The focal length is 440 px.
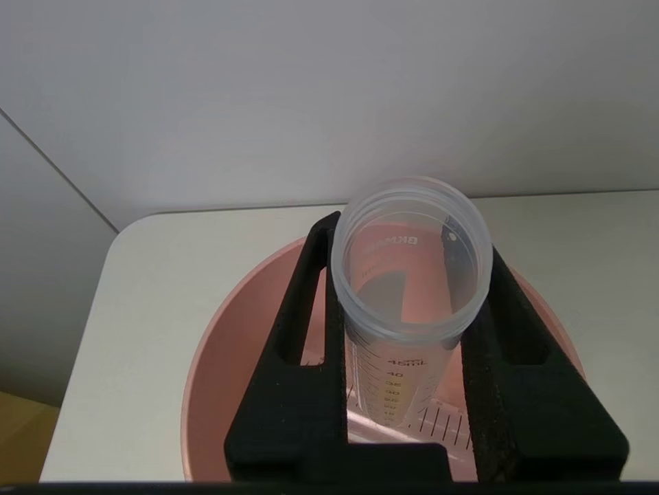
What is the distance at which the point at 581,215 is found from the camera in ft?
0.909

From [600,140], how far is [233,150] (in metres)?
0.211

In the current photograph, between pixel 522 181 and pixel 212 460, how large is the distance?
9.25 inches

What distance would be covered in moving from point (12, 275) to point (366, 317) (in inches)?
15.71

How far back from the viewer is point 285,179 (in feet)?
0.909

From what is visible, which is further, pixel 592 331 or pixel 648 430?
pixel 592 331

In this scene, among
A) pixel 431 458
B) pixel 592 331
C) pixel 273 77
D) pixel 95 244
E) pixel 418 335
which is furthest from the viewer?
pixel 95 244

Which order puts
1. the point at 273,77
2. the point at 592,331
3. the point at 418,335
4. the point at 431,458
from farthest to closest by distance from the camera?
the point at 592,331, the point at 273,77, the point at 418,335, the point at 431,458

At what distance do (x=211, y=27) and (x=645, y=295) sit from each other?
10.67 inches

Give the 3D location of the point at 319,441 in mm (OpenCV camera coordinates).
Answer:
(-1, 29, 66)

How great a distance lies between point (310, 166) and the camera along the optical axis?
26.6 centimetres

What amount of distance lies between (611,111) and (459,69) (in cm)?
9.2

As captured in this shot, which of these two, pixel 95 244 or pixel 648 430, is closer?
pixel 648 430

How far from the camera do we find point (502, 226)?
27.9cm

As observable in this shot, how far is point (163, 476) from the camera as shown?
0.234 metres

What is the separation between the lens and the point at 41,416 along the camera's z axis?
997 millimetres

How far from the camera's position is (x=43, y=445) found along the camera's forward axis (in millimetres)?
966

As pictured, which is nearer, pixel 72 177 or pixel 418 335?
pixel 418 335

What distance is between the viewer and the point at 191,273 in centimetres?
28.8

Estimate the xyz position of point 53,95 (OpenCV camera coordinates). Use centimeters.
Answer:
(-13.1, -7.3, 21.8)

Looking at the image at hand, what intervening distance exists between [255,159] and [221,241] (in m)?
0.066

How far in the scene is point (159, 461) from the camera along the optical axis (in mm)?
238

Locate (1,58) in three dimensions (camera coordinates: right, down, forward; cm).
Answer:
(-14.3, -8.2, 20.1)
